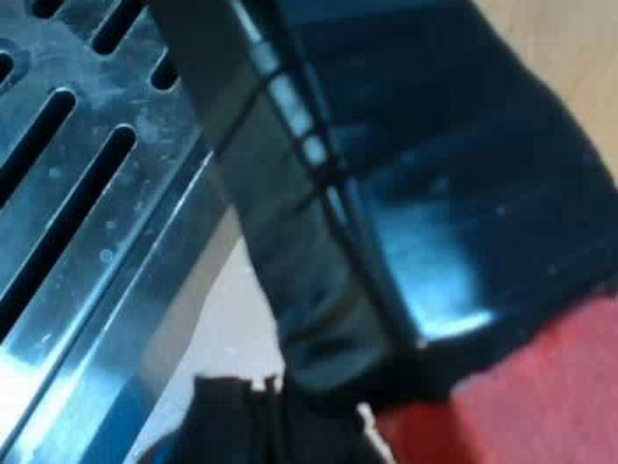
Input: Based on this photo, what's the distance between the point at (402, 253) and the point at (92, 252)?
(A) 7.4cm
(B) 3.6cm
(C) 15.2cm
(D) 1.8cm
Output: (C) 15.2cm
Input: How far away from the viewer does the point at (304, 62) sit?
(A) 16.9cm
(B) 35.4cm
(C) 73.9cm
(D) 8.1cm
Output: (D) 8.1cm
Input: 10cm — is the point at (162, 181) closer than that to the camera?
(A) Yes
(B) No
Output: (B) No
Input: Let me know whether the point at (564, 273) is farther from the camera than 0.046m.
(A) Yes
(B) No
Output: (A) Yes
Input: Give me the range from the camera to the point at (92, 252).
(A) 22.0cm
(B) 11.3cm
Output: (A) 22.0cm
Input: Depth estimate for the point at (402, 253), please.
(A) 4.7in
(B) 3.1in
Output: (B) 3.1in
